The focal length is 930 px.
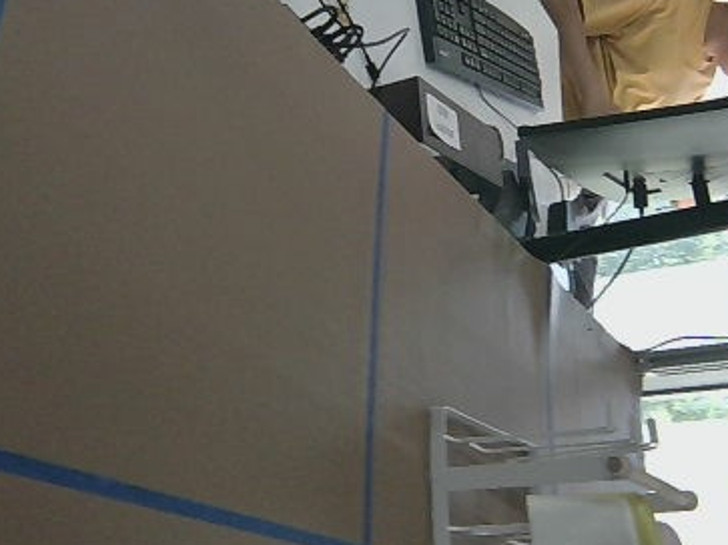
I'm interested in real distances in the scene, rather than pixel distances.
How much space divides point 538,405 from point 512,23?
2.368 ft

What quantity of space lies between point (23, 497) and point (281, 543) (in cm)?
21.3

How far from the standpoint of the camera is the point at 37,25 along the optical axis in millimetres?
520

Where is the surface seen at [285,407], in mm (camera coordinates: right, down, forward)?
(-55, 95, 668)

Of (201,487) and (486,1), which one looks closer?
(201,487)

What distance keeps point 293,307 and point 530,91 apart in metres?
0.968

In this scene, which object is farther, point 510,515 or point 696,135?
point 696,135

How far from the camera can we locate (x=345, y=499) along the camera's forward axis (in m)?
0.714

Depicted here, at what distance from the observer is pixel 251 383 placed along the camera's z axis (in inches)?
25.15

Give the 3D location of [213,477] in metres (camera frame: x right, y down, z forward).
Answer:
(-0.093, 0.127, 0.593)

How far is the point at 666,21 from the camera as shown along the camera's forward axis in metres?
2.149

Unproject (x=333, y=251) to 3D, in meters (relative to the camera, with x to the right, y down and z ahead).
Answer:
(-0.024, -0.017, 0.757)

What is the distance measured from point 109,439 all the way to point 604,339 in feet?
3.187

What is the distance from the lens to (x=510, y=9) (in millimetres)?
1579

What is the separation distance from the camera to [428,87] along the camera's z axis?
41.71 inches

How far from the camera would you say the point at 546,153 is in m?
1.145

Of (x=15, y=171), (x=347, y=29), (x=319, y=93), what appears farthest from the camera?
(x=347, y=29)

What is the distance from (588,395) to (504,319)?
0.277 metres

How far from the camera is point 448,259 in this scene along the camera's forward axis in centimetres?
94.5

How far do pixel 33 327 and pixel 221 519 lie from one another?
18.1 cm

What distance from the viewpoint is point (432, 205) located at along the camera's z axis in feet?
3.065

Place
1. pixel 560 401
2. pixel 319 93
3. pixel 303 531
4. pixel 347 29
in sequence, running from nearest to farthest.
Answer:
pixel 303 531, pixel 319 93, pixel 347 29, pixel 560 401
